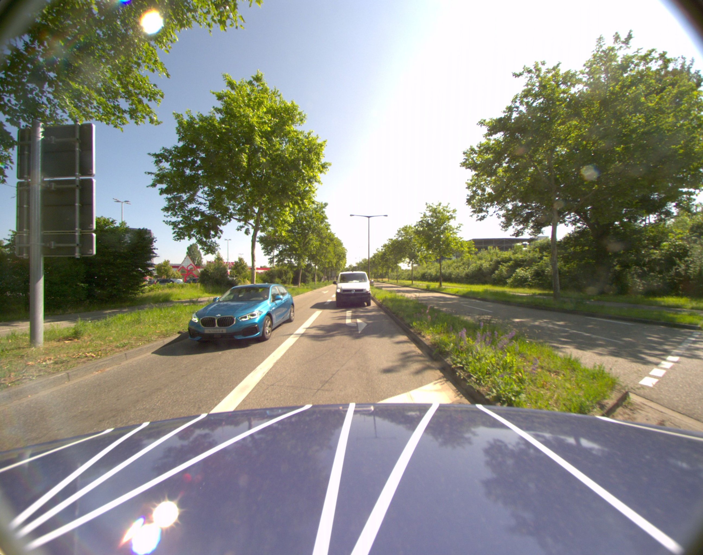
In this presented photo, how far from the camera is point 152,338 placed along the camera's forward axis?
666 centimetres

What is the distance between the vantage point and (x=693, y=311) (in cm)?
1267

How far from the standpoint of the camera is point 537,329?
8528mm

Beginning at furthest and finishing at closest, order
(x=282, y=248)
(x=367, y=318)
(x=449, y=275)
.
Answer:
(x=449, y=275)
(x=282, y=248)
(x=367, y=318)

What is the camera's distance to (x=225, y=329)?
558 cm

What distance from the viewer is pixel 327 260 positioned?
48216 mm

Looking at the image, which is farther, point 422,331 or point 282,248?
point 282,248

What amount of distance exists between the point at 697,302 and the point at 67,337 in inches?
1197

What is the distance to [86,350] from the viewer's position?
18.0 ft

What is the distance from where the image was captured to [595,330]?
347 inches

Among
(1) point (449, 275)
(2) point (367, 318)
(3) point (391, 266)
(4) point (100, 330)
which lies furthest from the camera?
(3) point (391, 266)

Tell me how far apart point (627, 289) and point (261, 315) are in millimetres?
27138

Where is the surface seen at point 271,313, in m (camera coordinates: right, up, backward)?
(-2.25, -0.92, -6.80)

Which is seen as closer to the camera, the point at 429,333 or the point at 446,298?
the point at 429,333

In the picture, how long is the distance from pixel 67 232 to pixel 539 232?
26.9 meters

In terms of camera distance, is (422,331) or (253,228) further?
(253,228)

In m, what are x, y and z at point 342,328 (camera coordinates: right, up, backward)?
(-0.35, -1.59, -8.09)

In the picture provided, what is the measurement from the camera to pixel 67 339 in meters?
6.22

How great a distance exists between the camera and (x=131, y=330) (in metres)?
7.57

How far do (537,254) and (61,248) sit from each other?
4245 cm

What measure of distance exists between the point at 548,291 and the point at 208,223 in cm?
3303

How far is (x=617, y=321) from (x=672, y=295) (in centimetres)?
1336

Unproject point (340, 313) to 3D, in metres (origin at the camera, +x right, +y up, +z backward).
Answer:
(-0.56, -1.55, -11.47)
